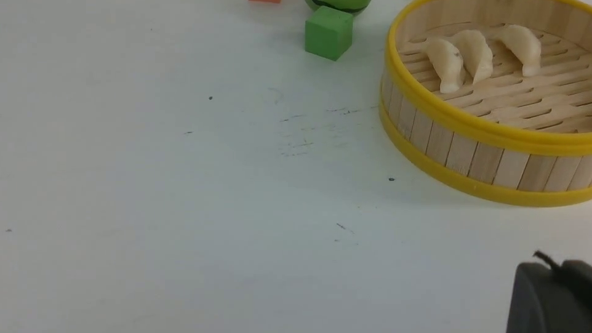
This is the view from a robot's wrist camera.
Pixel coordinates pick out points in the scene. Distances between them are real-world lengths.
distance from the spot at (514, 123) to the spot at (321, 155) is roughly 15.2cm
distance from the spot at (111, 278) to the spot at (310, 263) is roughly 12.5cm
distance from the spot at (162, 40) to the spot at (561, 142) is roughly 38.0cm
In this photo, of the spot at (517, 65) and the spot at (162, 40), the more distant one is the spot at (162, 40).
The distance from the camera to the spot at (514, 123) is 42.0cm.
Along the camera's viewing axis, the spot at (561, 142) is 35.8cm out.
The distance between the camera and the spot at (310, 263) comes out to 36.6cm.
